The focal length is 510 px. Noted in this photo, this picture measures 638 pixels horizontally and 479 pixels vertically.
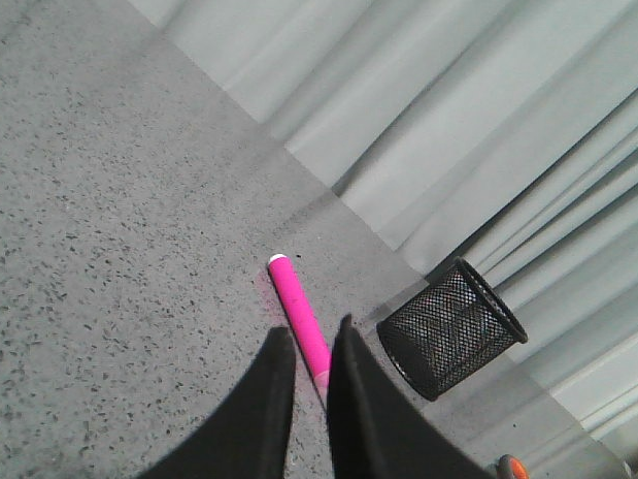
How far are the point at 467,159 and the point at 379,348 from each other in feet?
1.179

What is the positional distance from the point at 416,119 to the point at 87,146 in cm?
48.4

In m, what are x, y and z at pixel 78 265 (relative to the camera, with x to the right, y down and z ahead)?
(-0.101, 0.011, 0.215)

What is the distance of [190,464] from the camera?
0.064 metres

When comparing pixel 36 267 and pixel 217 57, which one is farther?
pixel 217 57

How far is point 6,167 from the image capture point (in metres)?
0.220

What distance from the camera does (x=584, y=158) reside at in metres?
0.738

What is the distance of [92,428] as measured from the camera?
0.558ft

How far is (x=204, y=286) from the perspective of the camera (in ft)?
0.918

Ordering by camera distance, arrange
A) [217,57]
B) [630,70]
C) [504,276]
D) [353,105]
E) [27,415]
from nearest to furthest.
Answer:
[27,415] < [217,57] < [353,105] < [630,70] < [504,276]

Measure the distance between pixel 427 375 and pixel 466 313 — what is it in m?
0.063

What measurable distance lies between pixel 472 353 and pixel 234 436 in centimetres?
37.6

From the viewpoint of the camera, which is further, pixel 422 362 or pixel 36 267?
pixel 422 362

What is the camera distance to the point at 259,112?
61.9 cm

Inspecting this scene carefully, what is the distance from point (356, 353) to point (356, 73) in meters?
0.565

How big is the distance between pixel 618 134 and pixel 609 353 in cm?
44.6

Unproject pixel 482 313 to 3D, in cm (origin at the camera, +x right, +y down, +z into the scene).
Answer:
(12.8, 5.7, 40.1)

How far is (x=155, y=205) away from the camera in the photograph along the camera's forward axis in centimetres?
29.6

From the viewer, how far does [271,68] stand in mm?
585

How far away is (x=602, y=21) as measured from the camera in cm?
60.6

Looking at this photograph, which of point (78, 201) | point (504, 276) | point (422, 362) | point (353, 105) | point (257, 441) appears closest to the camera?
point (257, 441)

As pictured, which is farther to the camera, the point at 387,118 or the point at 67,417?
the point at 387,118

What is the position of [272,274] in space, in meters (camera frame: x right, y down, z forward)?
(-0.032, 0.024, 0.352)
